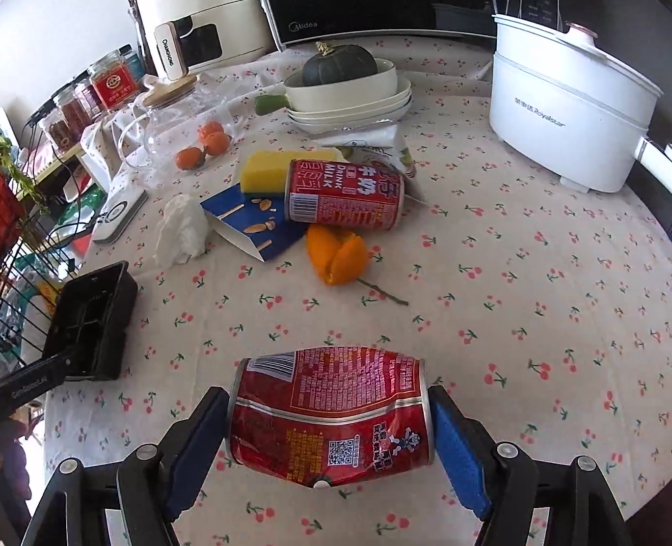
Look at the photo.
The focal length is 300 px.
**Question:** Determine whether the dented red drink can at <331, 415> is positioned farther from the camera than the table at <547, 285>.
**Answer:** no

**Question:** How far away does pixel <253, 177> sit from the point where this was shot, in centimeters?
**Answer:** 25.7 centimeters

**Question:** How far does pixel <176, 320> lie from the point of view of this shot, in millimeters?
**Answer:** 225 millimeters

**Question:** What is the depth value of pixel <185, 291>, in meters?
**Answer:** 0.243 meters

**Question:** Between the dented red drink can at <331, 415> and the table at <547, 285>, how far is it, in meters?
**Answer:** 0.198 meters

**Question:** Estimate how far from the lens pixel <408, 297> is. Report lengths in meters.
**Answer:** 0.208 meters

